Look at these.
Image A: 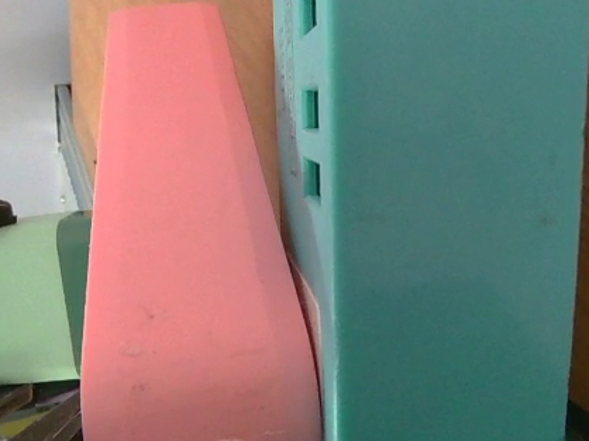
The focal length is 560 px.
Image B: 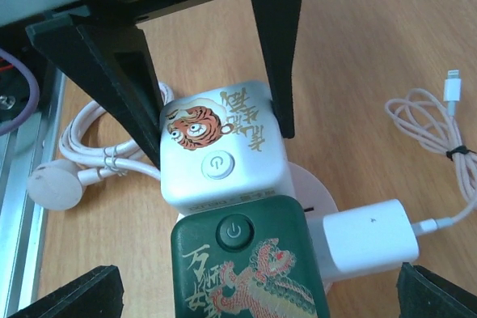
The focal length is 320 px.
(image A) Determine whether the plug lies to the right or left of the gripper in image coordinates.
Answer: left
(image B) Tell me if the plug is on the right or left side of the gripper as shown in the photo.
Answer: right
